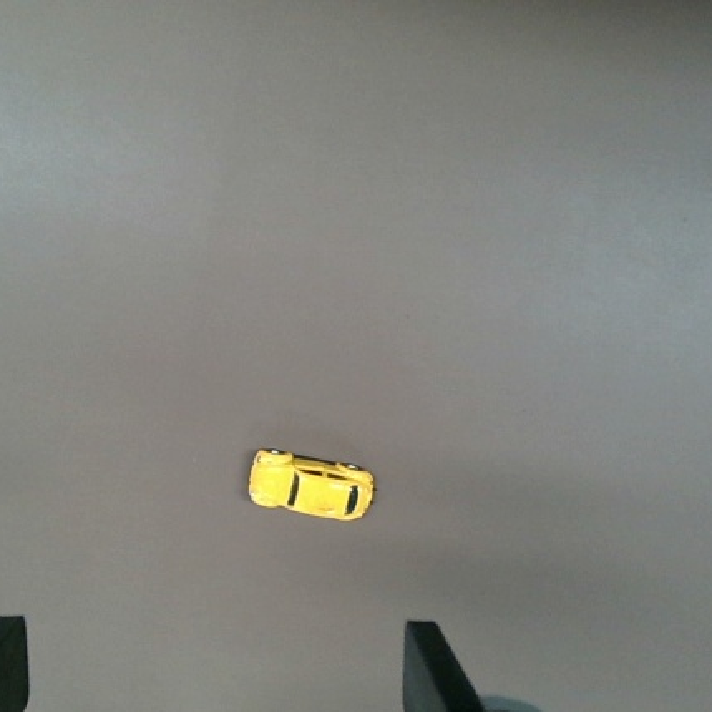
Operator: Compute the depth of the yellow beetle car in camera coordinates. I need it in inches. Format: JSON
Robot: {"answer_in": 20.8}
Operator: The yellow beetle car: how wide (inches)? Format: JSON
Robot: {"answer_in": 1.7}
Operator: Estimate the physical length of the yellow beetle car from the picture. I need it in inches. Format: JSON
Robot: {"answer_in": 4.1}
